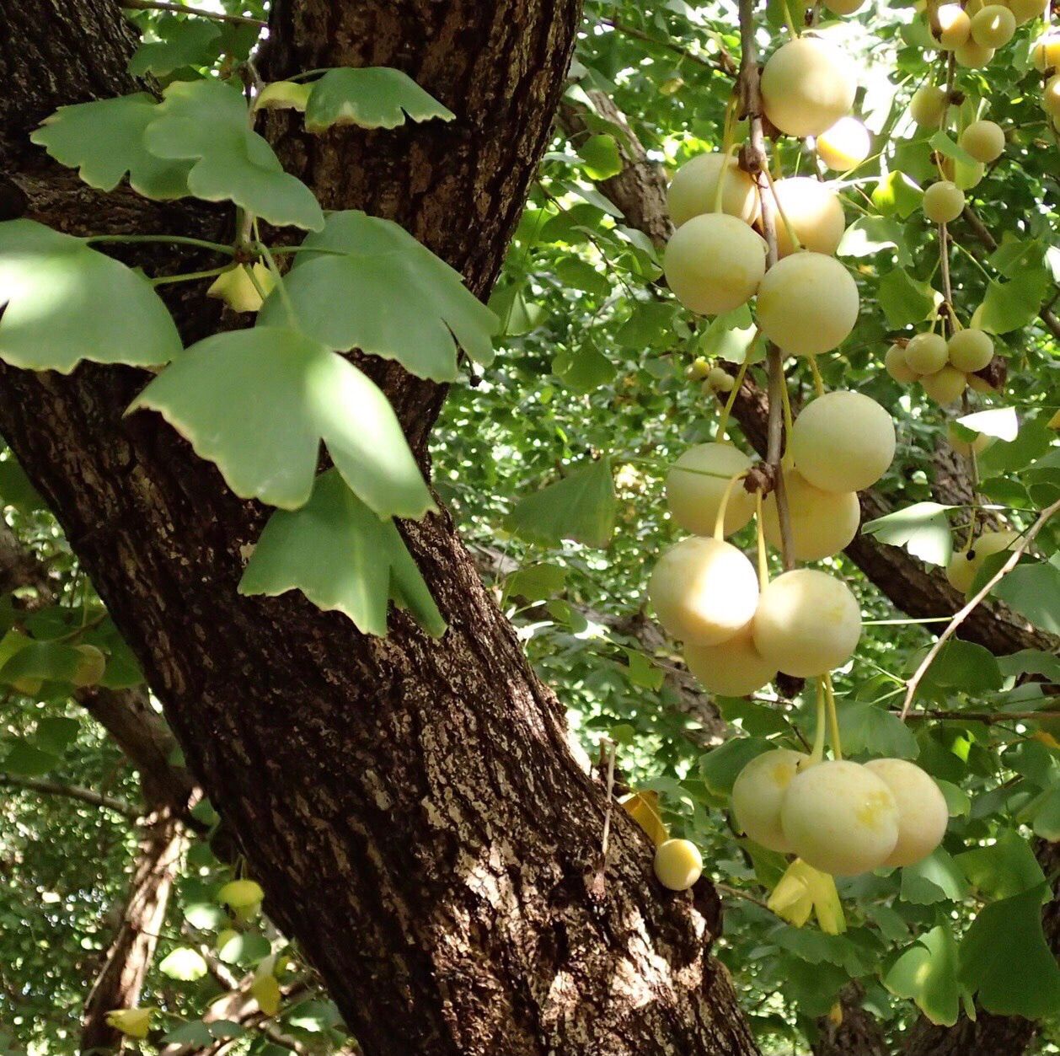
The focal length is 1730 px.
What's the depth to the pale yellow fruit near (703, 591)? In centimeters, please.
41.4 centimeters
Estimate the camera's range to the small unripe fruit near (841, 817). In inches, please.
15.8 inches
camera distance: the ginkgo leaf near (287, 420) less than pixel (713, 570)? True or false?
true
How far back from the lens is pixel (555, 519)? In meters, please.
0.532 meters
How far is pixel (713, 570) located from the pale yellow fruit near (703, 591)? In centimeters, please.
0.6 centimeters
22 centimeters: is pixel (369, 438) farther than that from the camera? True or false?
true
